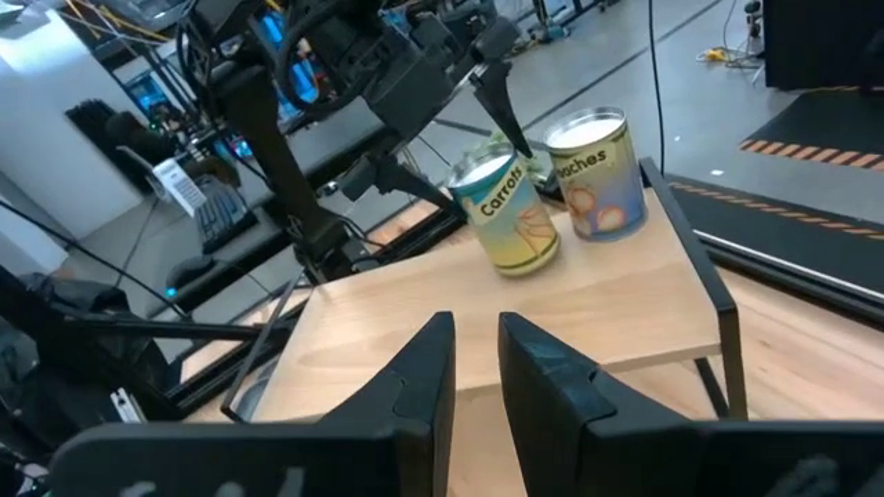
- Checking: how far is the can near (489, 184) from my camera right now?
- Approximately 363 millimetres.
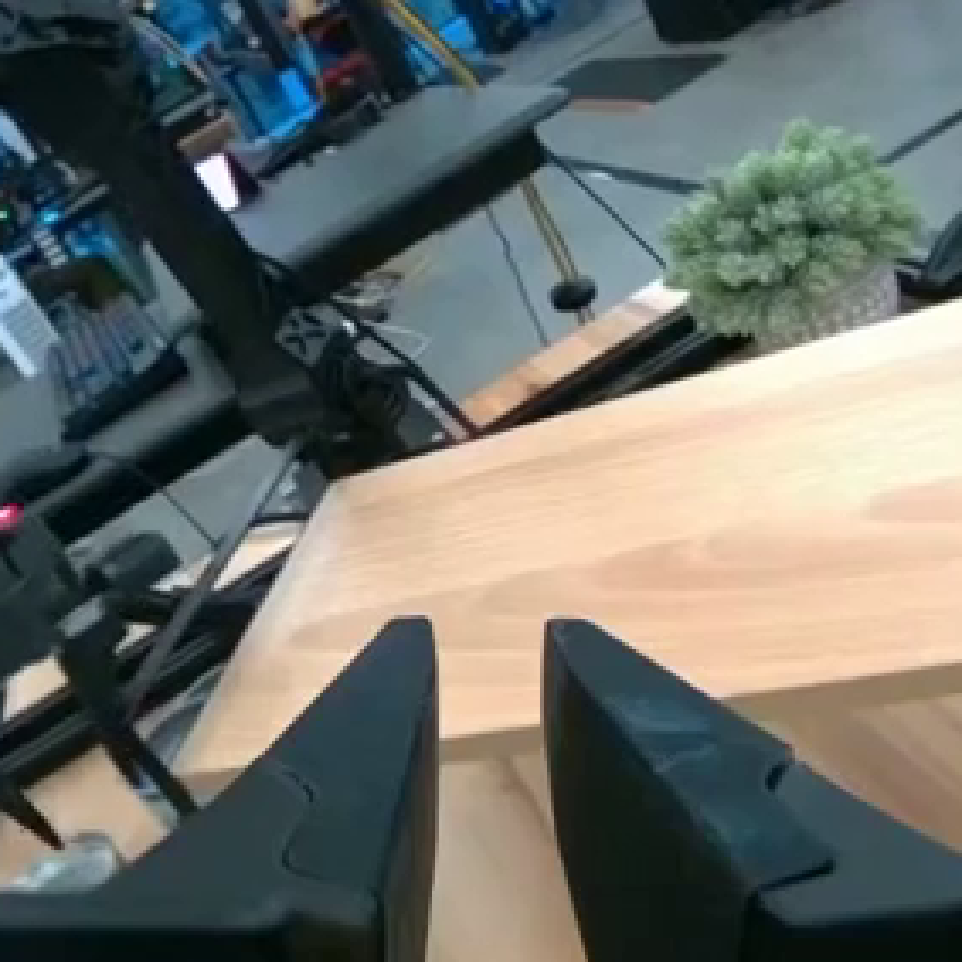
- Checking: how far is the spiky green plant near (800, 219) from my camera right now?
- Approximately 650 millimetres.
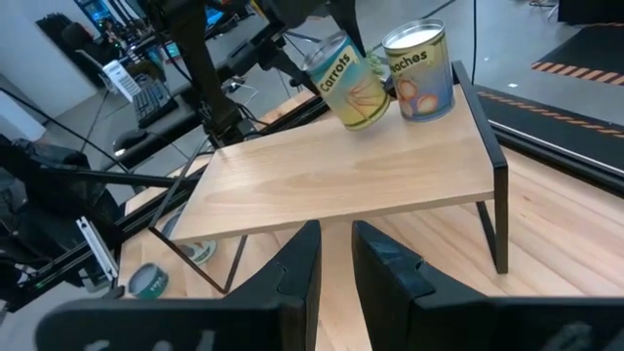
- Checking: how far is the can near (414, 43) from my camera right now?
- Approximately 327 millimetres.
